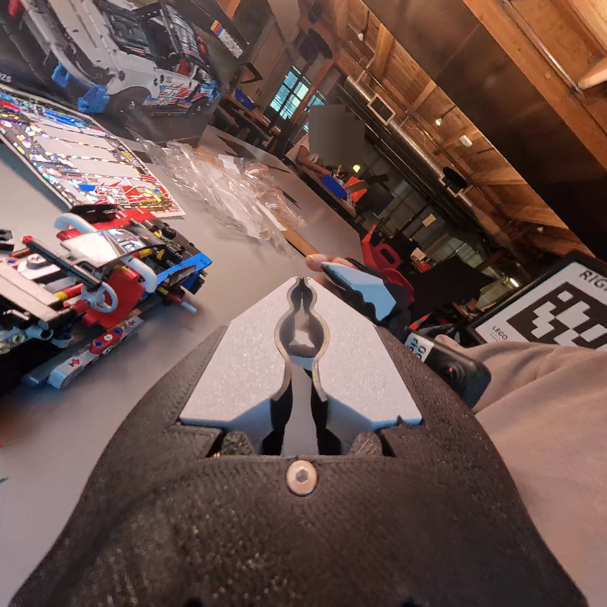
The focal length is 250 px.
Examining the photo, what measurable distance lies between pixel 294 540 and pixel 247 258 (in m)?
0.441

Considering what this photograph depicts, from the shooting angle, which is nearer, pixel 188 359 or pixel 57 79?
pixel 188 359

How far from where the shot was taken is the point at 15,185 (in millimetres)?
242

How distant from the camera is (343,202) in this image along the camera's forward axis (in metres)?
2.672

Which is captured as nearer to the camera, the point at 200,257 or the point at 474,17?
the point at 200,257

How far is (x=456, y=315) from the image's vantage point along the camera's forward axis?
11.911 feet

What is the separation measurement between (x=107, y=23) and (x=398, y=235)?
195.13 inches

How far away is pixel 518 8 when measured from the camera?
2.631 m

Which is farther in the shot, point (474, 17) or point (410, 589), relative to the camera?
point (474, 17)

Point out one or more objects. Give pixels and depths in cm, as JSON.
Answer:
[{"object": "shiny sticker sheet", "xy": [82, 157], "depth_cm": 30.9}]

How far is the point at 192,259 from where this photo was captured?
0.265 m

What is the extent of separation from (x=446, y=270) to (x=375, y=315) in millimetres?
1362

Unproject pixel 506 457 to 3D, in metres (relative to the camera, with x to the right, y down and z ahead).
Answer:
(0.195, 0.148, 0.245)

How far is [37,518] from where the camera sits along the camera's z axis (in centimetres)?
12.3

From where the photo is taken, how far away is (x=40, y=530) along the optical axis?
12.1 cm

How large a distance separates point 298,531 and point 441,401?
0.048m

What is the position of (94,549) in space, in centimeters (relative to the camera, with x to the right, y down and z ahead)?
(-3.4, 4.0, 4.1)

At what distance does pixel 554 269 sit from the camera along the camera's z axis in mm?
625
